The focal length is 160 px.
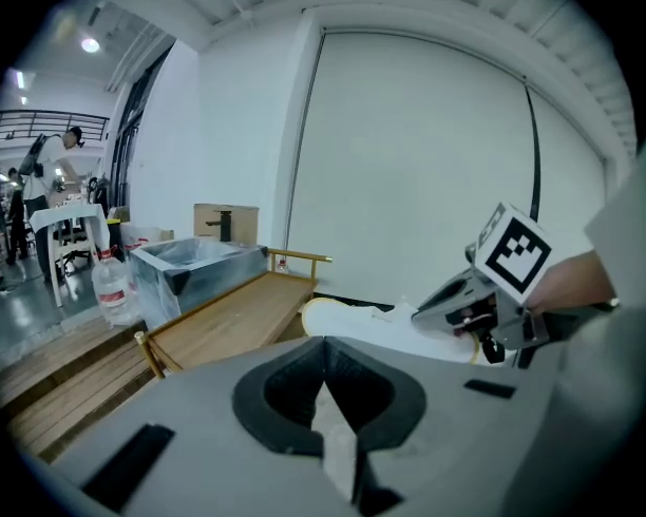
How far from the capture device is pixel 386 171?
2.650 feet

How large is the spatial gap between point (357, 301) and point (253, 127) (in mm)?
1289

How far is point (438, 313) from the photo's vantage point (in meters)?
0.169

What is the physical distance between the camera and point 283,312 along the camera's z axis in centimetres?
53.4

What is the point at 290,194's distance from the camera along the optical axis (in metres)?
0.942

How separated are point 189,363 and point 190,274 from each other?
0.877 feet

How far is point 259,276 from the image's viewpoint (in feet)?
2.624

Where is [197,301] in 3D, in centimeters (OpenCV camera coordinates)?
(-42.6, 14.9, 44.9)

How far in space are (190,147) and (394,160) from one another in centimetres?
149.4

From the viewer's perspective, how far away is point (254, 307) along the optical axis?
543 millimetres

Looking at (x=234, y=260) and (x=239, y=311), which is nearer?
(x=239, y=311)

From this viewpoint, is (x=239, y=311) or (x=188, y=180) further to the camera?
(x=188, y=180)

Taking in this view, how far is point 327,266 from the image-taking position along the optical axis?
101.3 cm

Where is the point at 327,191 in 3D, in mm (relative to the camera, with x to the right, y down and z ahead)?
(29, -403, 906)

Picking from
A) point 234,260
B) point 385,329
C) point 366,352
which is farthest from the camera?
point 234,260

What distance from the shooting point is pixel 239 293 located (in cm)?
61.0

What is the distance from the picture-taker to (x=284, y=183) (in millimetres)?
864

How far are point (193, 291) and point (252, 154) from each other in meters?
0.798

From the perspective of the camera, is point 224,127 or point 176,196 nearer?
point 224,127

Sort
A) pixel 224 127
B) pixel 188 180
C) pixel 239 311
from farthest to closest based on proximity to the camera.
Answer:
pixel 188 180
pixel 224 127
pixel 239 311

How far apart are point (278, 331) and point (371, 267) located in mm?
691

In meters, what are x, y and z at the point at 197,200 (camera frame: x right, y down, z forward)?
(-0.918, -0.421, 0.943)

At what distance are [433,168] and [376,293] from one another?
84.5 centimetres
